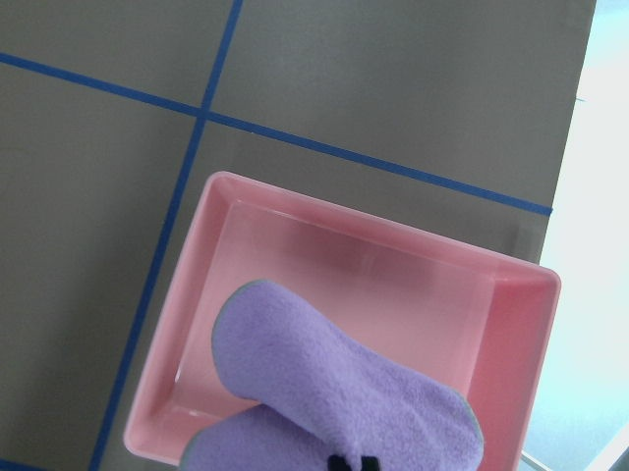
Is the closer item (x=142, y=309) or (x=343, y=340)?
(x=343, y=340)

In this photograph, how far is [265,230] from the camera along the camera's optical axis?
0.48m

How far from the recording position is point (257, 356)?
0.696 ft

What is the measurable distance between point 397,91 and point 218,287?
291 mm

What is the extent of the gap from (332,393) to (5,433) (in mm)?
427

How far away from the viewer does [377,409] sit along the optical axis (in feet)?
0.67

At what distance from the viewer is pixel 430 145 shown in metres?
0.51

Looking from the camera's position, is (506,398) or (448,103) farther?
(448,103)

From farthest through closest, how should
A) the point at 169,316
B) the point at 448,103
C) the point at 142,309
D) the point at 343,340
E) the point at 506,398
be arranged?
the point at 448,103 > the point at 142,309 > the point at 506,398 > the point at 169,316 > the point at 343,340

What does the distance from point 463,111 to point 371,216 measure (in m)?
0.21

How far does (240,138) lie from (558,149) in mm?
360

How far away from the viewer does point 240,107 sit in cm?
49.3

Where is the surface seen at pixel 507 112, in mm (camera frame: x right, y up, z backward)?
(218, 139, -517)

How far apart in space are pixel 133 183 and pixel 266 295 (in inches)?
12.49

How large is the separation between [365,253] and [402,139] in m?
0.13

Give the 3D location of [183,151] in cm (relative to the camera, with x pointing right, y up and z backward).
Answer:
(-14.1, 8.8, -48.4)

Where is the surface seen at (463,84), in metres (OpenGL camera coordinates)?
(0.167, 0.169, -0.515)

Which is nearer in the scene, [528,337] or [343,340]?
[343,340]

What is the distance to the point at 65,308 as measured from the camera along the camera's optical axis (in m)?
0.46

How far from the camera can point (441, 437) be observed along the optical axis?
21.4 centimetres

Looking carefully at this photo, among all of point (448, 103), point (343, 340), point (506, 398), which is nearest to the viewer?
point (343, 340)

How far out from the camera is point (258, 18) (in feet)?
1.65

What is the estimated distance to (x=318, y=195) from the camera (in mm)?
492
